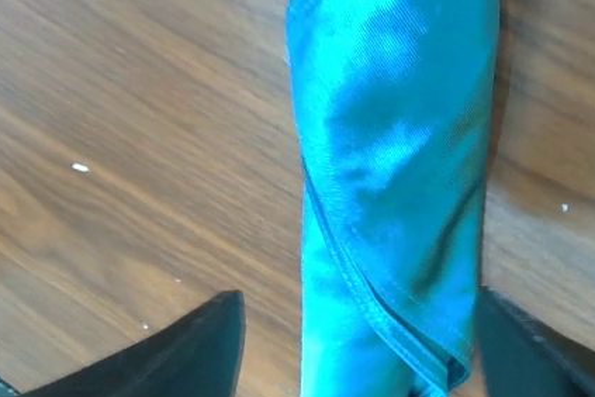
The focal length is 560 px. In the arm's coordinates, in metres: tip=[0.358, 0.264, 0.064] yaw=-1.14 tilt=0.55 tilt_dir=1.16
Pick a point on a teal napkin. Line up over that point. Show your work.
Teal napkin: pixel (394, 14)
Where the gripper would land: (386, 261)
Offset right in the image ≈ 0.004 m
Offset up in the image ≈ 0.071 m
Image right, in the arm's axes = (cos(yaw), sin(yaw)) = (cos(-1.14), sin(-1.14)) = (0.418, -0.909)
Image up, in the arm's axes = (-sin(yaw), cos(yaw)) = (0.909, 0.418)
Move = offset right × image right + offset up × image up = 0.004 × (0.418, -0.909) + 0.071 × (0.909, 0.418) = (0.066, 0.026) m
New position = tip + move = (0.358, 0.264) + (0.066, 0.026) = (0.424, 0.290) m
Distance to move = √(0.066² + 0.026²) = 0.071 m
Lined up before moving (within 0.02 m)? 0.071 ≥ 0.02, so no
